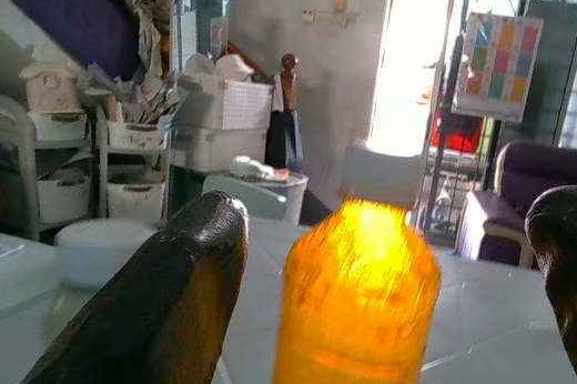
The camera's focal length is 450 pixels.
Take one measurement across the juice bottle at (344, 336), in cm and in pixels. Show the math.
Actual span ≈ 4.6 cm
Edge pixels: (279, 329), (426, 346)
Apparent span = √((426 − 279)² + (346 − 329)²) = 148 px
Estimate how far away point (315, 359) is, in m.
0.131
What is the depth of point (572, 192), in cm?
9.3
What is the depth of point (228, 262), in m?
0.079
